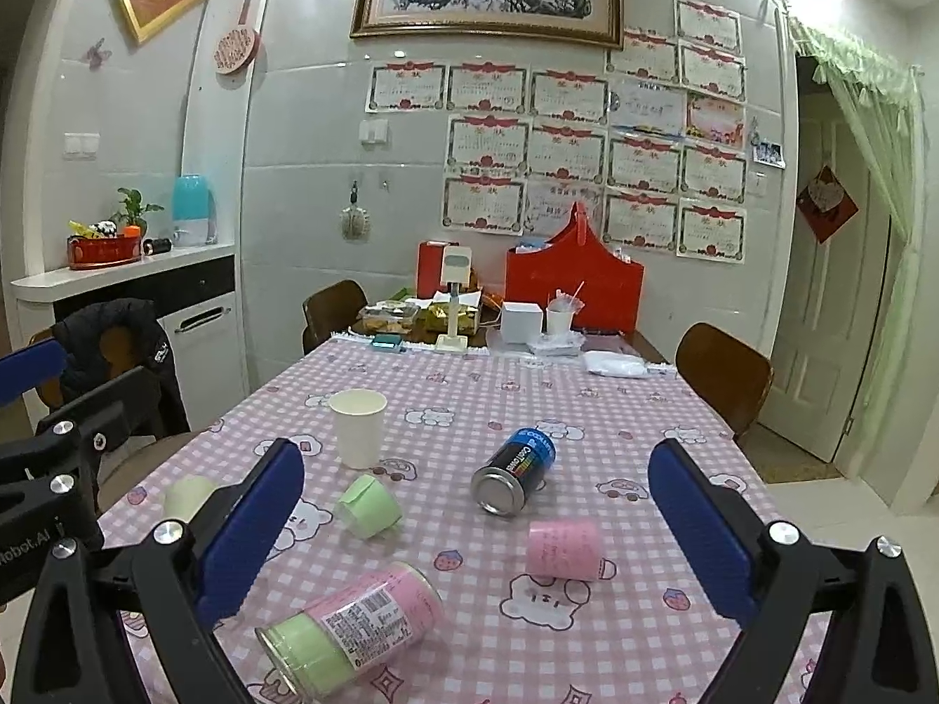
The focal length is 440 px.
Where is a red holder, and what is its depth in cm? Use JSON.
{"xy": [575, 255], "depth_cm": 122.4}
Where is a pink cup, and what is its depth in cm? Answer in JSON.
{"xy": [563, 549], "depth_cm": 34.5}
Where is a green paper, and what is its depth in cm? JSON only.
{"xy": [368, 508], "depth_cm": 38.3}
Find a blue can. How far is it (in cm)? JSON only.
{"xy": [512, 473], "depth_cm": 43.9}
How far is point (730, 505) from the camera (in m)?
0.077
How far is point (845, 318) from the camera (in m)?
1.649
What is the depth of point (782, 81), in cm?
116.3
